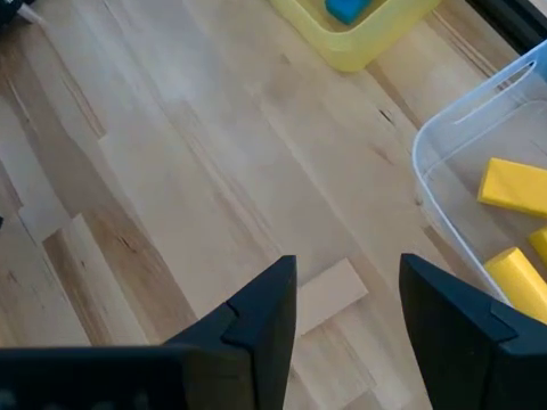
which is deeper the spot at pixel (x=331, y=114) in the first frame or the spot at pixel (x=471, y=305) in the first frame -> the spot at pixel (x=331, y=114) in the first frame
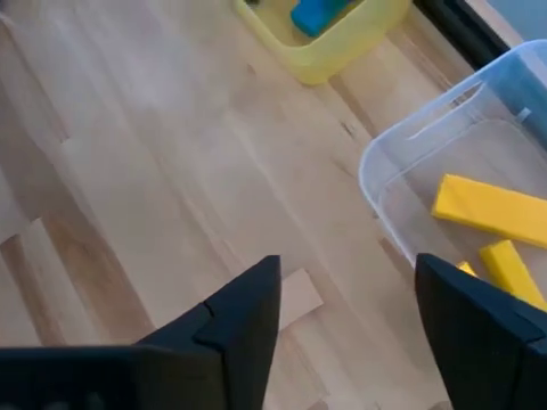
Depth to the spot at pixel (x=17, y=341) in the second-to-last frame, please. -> 13.2 inches
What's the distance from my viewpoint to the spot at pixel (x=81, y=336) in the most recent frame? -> 12.3 inches
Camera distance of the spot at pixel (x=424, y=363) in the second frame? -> 9.7 inches
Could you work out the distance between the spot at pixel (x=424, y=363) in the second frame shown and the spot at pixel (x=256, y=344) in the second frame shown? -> 8.5 inches
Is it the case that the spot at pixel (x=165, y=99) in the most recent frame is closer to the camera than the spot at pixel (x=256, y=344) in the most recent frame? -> no
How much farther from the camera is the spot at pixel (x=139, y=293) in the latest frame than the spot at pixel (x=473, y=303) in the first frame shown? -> 9.4 inches
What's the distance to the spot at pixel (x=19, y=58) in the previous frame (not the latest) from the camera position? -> 15.4 inches
